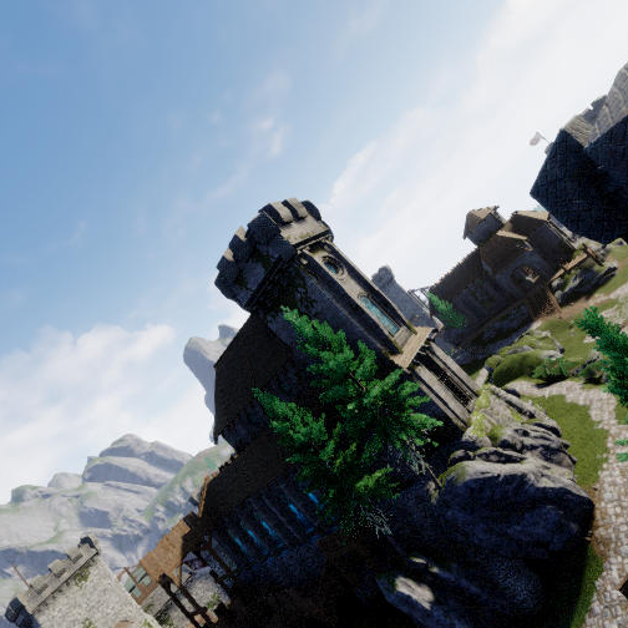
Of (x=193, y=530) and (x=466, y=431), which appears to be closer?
(x=466, y=431)

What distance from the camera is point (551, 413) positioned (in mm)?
31178

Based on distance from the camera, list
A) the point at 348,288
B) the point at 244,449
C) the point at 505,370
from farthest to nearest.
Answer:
the point at 505,370, the point at 244,449, the point at 348,288

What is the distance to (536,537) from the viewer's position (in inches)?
820

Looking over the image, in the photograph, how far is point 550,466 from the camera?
2393 centimetres

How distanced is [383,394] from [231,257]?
15547 millimetres

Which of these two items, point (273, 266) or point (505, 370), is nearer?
point (273, 266)

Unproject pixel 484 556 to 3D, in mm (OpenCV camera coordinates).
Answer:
(9742, 13939, 23251)

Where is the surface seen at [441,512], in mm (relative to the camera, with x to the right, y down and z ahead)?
(6945, 10863, 22012)

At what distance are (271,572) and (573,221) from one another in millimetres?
40145

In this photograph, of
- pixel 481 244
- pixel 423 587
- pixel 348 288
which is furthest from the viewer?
pixel 481 244

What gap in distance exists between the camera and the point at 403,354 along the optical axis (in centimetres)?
2771

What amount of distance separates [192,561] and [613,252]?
60.8 metres

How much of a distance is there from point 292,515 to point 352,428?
1712 cm

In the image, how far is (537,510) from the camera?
20.9 metres

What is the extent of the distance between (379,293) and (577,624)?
69.3ft

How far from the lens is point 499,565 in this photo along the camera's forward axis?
22951mm

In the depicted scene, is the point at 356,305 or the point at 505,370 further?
the point at 505,370

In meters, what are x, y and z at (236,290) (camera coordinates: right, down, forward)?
(-6.09, -1.79, 30.79)

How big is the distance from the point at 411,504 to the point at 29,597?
57.1 metres

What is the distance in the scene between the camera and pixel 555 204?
27.7ft

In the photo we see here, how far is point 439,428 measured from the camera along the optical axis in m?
27.0

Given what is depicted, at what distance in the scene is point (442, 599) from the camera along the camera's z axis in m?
22.7
